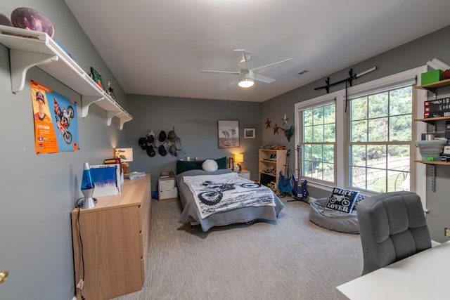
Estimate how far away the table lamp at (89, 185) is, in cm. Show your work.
Endpoints: (86, 162), (88, 209)
Physical size ≈ 39.3 cm
Size in pixels = √((88 − 86)² + (209 − 162)²) = 47 px
Focal length ≈ 180 px
Distance from the camera = focal length × physical size ÷ size in pixels = 180 × 39.3 ÷ 47 = 150.5 cm
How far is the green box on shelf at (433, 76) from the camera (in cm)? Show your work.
Endpoints: (420, 77), (443, 72)
Physical size ≈ 25.3 cm
Size in pixels = √((443 − 420)² + (77 − 72)²) = 24 px
Distance from the camera = focal length × physical size ÷ size in pixels = 180 × 25.3 ÷ 24 = 189.8 cm
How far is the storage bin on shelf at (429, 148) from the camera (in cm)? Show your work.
Endpoints: (415, 142), (446, 142)
Physical size ≈ 33.9 cm
Size in pixels = 446 − 415 = 31 px
Distance from the camera = focal length × physical size ÷ size in pixels = 180 × 33.9 ÷ 31 = 196.8 cm
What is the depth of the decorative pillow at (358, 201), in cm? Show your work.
Endpoints: (368, 195), (352, 210)
Physical size ≈ 34.2 cm
Size in pixels = √((368 − 352)² + (210 − 195)²) = 22 px
Distance from the camera = focal length × physical size ÷ size in pixels = 180 × 34.2 ÷ 22 = 279.8 cm
